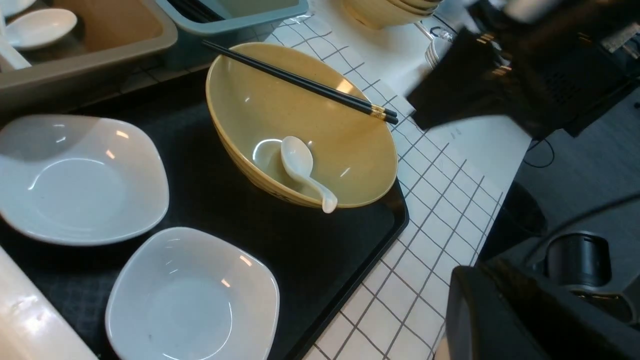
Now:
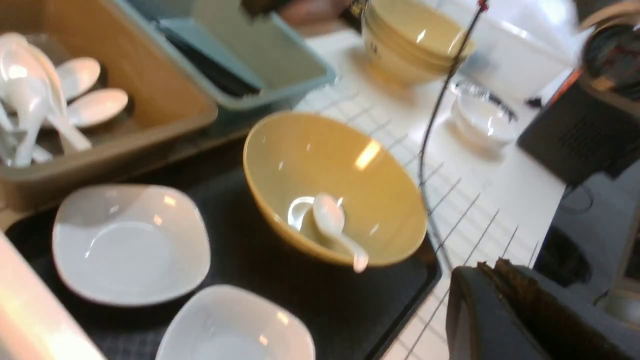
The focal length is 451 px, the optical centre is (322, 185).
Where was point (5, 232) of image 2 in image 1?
out of view
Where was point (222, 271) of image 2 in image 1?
[182, 211]
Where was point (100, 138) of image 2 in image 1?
[43, 62]
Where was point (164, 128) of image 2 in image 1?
[115, 52]
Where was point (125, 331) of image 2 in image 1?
[75, 272]
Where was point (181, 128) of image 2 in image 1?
[136, 53]
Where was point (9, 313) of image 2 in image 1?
out of view
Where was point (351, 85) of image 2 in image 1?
[324, 22]
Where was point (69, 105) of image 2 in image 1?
[8, 23]
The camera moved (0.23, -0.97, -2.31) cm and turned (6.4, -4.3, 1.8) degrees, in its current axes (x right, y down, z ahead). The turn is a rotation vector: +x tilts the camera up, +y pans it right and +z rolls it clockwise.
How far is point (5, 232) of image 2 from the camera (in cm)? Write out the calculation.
Same point in image 1: out of view, so can't triangulate
Depth by eye ≈ 38.5 cm
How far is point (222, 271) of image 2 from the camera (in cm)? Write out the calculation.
Same point in image 1: (182, 211)
Lens distortion: small
With the camera's turn undone = (182, 211) rotated by (-6.4, 4.3, -1.8) degrees = (218, 265)
Shift in y = 265 - 271 = -6 px, too small to triangulate
Depth by eye ≈ 46.0 cm
